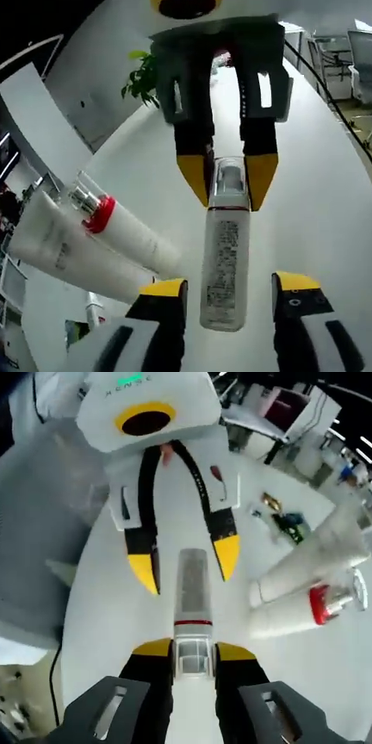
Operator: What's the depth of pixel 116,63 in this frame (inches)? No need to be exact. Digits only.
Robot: 82
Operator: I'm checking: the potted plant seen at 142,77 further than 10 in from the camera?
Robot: Yes
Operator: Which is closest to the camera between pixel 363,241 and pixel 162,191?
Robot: pixel 363,241
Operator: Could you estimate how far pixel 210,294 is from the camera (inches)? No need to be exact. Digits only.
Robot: 4
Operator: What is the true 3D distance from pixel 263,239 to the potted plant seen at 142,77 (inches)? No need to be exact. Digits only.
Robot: 33
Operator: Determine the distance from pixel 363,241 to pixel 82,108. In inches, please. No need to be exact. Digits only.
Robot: 144
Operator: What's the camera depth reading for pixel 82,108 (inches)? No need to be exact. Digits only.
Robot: 107
